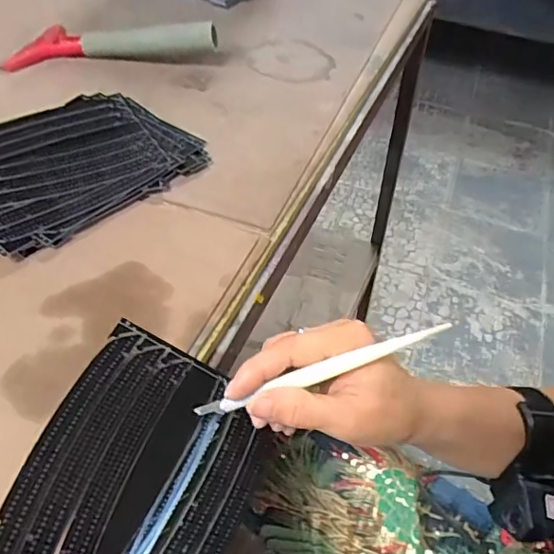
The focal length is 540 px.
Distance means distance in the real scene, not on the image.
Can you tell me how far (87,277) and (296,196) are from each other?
182 millimetres

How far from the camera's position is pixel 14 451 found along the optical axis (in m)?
0.296

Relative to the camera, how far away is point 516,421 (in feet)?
1.127

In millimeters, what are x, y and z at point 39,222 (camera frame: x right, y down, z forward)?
(-173, -40, 412)

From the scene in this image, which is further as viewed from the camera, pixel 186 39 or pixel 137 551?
pixel 186 39

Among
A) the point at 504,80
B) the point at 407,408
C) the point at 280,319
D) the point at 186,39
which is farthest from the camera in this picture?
the point at 504,80

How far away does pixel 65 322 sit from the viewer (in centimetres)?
36.0

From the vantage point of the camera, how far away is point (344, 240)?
1126mm

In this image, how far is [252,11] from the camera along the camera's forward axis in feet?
2.263

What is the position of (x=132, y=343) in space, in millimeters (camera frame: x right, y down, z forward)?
(-87, 41, 334)

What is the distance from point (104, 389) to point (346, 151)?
33.3cm

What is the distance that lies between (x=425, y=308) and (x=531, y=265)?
33.3 centimetres

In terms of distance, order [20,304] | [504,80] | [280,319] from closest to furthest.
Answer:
[20,304]
[280,319]
[504,80]

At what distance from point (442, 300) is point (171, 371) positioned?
1111mm

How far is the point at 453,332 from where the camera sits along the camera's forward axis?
1.261 metres

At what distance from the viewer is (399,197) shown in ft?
5.117

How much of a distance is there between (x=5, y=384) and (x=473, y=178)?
1475 millimetres

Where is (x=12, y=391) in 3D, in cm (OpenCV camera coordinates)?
(-15.4, 6.8, 32.5)

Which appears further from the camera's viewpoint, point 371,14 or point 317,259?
point 317,259

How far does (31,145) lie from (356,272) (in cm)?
69.2

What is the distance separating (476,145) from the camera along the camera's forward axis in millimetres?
1653

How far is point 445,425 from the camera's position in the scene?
0.317 m

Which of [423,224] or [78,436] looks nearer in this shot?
[78,436]
